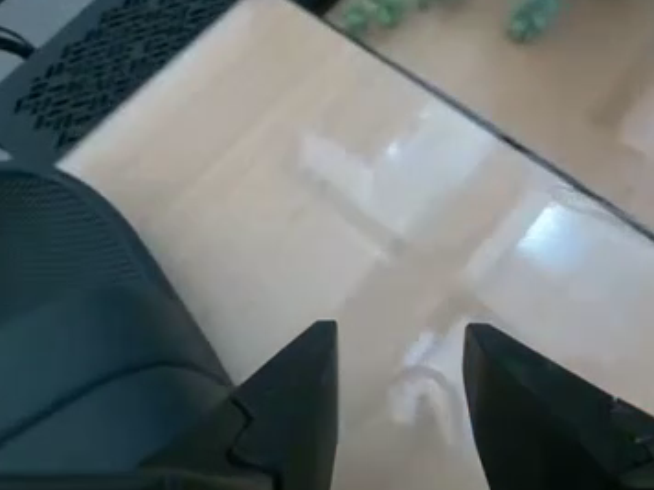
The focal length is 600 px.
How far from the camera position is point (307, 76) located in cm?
18.6

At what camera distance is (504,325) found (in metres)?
0.154

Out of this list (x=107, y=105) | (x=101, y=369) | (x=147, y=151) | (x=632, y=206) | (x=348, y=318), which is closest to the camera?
(x=101, y=369)

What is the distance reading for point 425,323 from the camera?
0.156m

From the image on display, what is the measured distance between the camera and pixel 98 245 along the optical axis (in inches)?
6.08

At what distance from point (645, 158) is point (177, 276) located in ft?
0.567

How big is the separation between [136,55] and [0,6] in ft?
3.336

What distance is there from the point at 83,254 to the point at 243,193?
46 millimetres

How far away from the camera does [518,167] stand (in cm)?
17.1

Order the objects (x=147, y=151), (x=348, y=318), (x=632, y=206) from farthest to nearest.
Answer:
(x=632, y=206)
(x=147, y=151)
(x=348, y=318)

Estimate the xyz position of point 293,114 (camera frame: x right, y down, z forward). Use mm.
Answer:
(-10, -39, 181)

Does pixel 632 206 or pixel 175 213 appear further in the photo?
pixel 632 206

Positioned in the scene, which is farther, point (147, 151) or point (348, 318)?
point (147, 151)

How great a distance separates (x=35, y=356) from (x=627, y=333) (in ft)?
0.457

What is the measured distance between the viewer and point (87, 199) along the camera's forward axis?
158mm

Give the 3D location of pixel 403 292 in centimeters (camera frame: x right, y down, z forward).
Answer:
(2.1, 1.3, 15.9)

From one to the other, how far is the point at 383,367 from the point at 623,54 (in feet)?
0.560

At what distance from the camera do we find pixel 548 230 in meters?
0.163

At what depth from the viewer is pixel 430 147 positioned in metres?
0.175

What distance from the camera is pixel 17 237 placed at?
15.9cm

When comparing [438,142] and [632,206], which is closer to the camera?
[438,142]

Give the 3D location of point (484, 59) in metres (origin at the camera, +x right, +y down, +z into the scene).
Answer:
(0.063, -0.074, 0.235)

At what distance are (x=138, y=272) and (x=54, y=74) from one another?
519 mm
